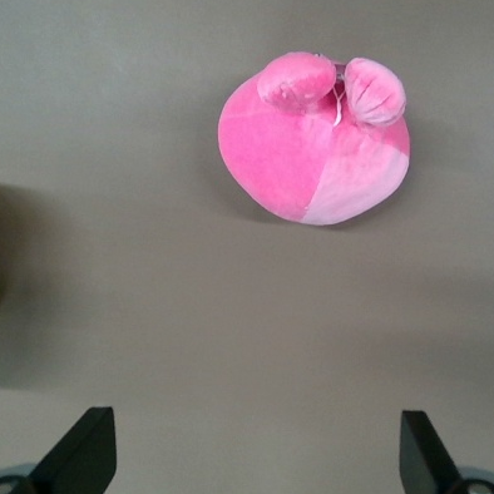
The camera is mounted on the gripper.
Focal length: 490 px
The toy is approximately 17.8 centimeters in width.
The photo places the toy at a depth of 39.8 centimeters.
